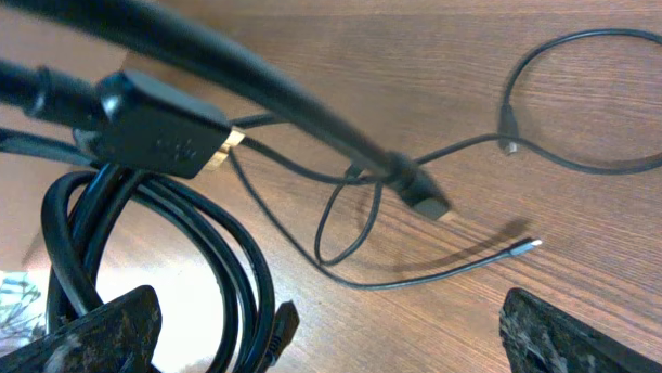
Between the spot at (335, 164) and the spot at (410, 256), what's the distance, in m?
About 0.150 m.
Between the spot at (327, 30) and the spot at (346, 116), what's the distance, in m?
About 0.158 m.
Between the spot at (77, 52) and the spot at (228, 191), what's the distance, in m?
About 0.566 m.
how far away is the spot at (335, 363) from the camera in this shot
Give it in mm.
About 371 mm.
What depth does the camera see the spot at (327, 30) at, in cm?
About 52.6 cm.
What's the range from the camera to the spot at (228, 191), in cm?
About 53.0 cm.
